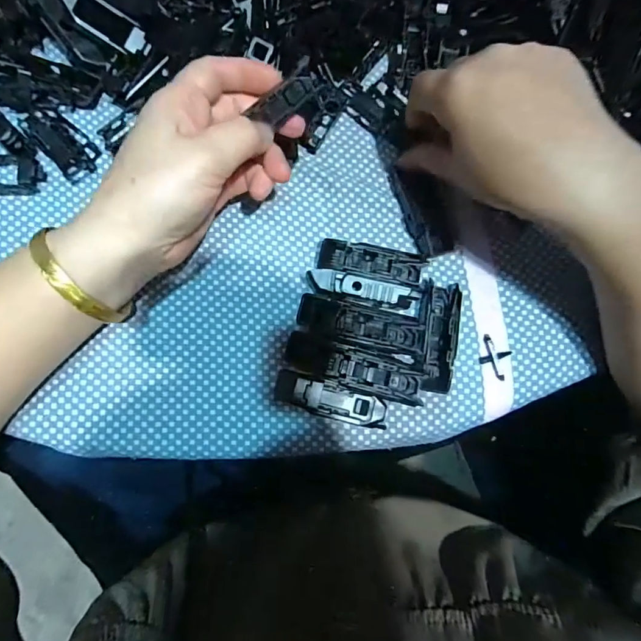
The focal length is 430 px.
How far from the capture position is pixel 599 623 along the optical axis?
8.27 inches

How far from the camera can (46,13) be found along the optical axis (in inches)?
9.64

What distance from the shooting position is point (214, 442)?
0.257 meters

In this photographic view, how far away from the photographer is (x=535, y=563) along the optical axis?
26.7 cm

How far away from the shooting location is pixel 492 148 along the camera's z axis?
0.631ft

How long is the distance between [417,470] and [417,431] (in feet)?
0.759

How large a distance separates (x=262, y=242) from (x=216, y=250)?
0.029 m

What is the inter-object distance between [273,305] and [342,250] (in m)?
0.056

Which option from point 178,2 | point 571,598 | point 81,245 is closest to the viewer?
point 81,245

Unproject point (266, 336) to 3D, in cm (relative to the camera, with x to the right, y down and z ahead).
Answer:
(-3.3, 0.8, 26.3)

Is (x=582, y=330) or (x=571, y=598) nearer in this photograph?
(x=571, y=598)

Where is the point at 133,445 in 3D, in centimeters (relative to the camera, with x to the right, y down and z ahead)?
(-10.8, 7.1, 25.5)

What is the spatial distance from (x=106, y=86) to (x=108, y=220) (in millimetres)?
140

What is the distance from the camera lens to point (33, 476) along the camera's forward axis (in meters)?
0.318

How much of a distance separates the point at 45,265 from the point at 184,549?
17.9 centimetres

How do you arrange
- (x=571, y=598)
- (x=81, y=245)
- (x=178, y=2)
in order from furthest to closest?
(x=178, y=2)
(x=571, y=598)
(x=81, y=245)

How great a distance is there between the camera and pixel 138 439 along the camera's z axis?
0.838ft

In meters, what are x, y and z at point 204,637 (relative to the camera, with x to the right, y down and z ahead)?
(-0.057, 0.156, 0.227)

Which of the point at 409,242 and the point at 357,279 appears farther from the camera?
the point at 409,242

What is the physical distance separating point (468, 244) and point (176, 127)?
18.8 cm

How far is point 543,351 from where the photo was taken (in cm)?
27.1

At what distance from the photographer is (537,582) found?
0.248 m

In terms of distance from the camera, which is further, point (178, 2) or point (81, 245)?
point (178, 2)
